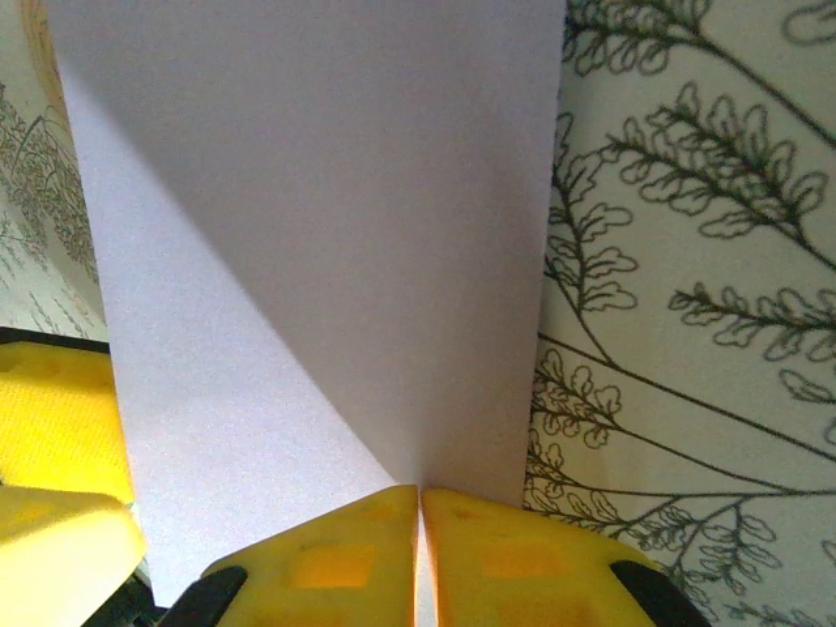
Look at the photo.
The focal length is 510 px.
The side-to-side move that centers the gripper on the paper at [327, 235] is 1.5 cm to the left.
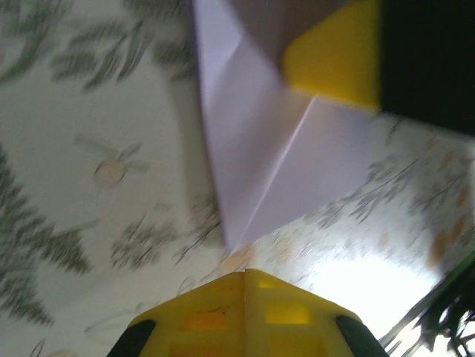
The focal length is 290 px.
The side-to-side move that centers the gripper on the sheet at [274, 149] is 1.3 cm to the right.
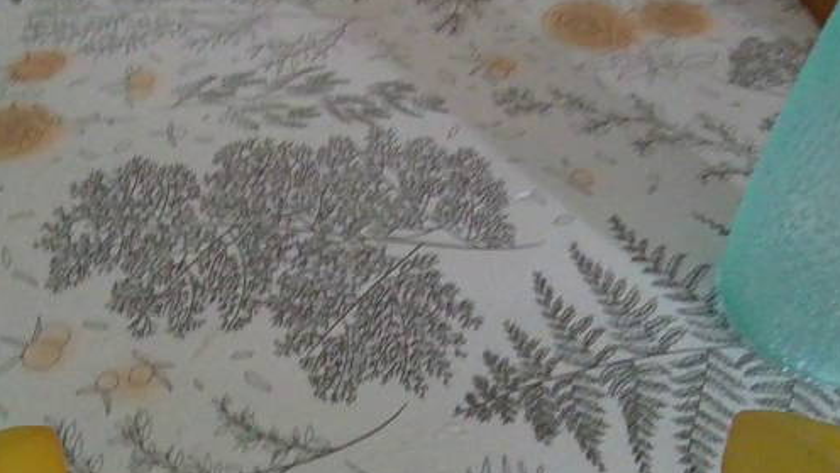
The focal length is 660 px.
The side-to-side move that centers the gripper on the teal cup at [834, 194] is 9.8 cm to the right.
